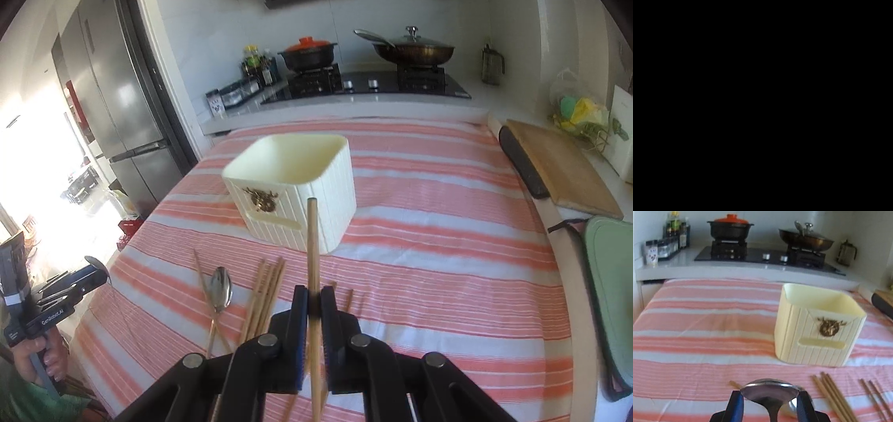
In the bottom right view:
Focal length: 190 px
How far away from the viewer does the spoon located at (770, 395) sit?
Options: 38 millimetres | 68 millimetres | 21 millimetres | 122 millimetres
122 millimetres

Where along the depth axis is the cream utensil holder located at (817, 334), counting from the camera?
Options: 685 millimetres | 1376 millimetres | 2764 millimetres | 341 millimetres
341 millimetres

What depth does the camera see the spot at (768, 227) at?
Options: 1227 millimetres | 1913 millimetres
1227 millimetres

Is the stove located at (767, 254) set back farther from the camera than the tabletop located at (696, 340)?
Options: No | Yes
Yes

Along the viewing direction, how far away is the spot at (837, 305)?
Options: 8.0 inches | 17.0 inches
17.0 inches

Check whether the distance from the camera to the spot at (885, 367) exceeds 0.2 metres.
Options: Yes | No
Yes

